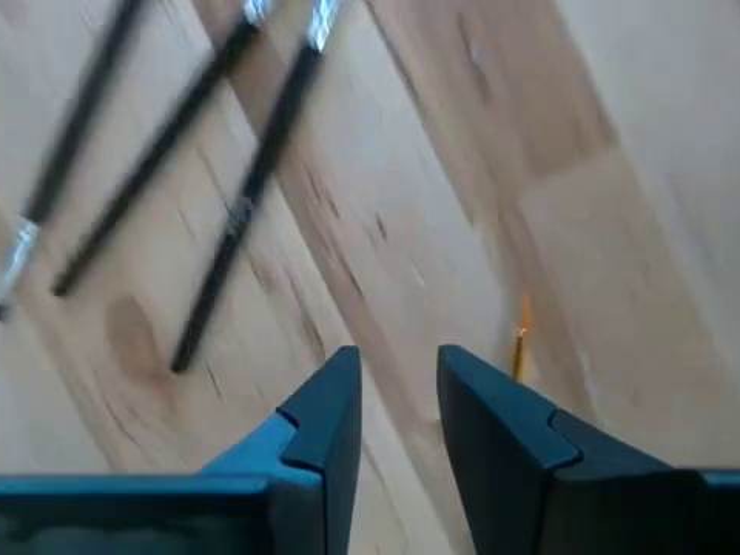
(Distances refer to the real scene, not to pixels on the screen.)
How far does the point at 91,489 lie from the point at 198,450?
0.441 feet

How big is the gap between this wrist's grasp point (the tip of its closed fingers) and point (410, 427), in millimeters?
44

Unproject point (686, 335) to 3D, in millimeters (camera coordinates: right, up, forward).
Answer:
(83, -15, 132)

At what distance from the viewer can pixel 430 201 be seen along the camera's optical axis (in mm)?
138

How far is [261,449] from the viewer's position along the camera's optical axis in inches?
2.41

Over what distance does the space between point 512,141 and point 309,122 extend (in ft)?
0.18

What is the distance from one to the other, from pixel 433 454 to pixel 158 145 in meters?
0.12

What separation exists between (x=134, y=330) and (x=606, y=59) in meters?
0.16

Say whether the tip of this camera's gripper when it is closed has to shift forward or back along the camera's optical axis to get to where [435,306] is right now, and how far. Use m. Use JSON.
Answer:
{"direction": "forward", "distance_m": 0.031}

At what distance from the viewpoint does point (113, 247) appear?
0.15 metres

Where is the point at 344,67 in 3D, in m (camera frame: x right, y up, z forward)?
(-0.007, 0.058, 0.138)

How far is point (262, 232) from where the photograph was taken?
0.479 ft

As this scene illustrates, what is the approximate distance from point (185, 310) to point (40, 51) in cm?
9.2

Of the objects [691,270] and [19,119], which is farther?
[19,119]

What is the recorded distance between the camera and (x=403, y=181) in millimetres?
139

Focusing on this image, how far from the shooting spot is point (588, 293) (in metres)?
0.13

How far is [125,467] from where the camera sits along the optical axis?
0.16 metres

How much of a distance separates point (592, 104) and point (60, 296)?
168mm

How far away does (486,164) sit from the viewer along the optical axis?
0.14 m

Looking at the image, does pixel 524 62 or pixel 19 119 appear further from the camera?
pixel 19 119

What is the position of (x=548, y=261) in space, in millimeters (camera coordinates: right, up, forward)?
(48, 4, 135)

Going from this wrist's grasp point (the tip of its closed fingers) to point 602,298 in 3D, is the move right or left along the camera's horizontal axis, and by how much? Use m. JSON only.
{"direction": "right", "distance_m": 0.053}

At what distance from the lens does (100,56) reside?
147 mm

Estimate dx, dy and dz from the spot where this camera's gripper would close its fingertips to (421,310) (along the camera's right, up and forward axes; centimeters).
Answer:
(0.6, 0.9, 3.2)
